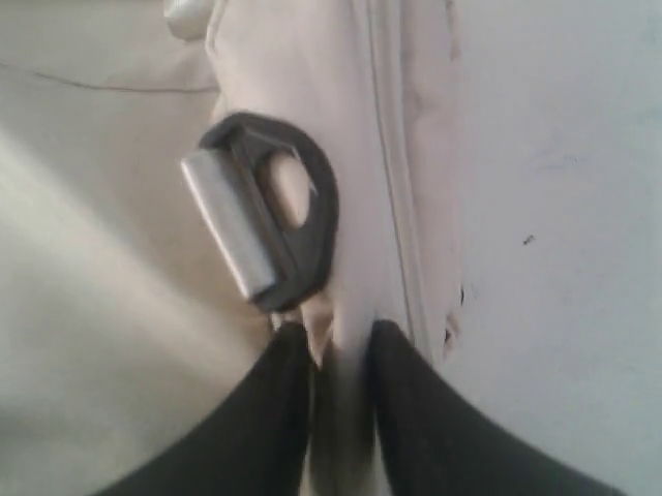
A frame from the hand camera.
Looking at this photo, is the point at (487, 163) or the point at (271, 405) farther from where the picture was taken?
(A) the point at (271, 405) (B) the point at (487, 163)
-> B
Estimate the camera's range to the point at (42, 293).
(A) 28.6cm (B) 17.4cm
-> A
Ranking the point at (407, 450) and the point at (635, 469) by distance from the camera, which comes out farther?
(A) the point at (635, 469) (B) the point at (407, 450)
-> A
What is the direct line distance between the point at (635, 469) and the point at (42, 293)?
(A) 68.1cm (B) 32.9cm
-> B
